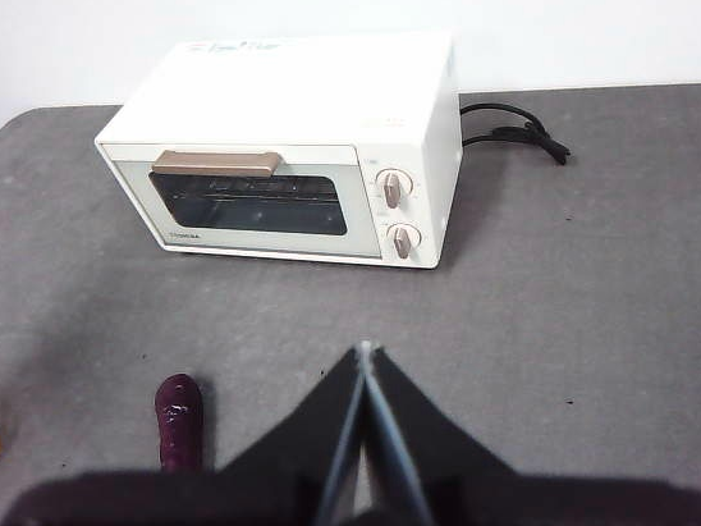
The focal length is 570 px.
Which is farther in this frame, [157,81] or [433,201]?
[157,81]

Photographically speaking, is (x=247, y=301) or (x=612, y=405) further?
(x=247, y=301)

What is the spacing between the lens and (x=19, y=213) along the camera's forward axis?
36.01 inches

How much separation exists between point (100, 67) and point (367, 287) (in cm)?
69.0

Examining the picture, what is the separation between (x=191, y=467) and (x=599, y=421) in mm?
380

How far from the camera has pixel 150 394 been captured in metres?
0.642

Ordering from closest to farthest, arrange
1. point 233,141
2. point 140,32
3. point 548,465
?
point 548,465 < point 233,141 < point 140,32

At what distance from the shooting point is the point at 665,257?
0.631m

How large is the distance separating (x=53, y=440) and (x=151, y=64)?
654mm

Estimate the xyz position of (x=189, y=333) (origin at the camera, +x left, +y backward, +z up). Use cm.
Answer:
(18.9, -69.0, -8.3)

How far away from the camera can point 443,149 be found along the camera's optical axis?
0.630m

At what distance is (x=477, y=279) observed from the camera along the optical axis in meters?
0.662

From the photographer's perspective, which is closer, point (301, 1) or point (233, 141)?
point (233, 141)

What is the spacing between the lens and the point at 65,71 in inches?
41.60

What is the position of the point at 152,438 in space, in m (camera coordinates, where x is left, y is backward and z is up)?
(0.202, -0.606, -0.180)

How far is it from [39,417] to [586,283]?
618mm

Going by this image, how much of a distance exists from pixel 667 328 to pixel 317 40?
0.501m

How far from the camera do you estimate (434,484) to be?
2.78 inches

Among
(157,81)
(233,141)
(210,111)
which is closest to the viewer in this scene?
(233,141)

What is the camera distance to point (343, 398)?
0.335 ft

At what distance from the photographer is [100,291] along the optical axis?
2.514 ft

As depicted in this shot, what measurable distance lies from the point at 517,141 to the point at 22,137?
0.877 metres

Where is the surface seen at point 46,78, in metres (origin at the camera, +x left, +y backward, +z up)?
(0.559, -1.079, 0.340)
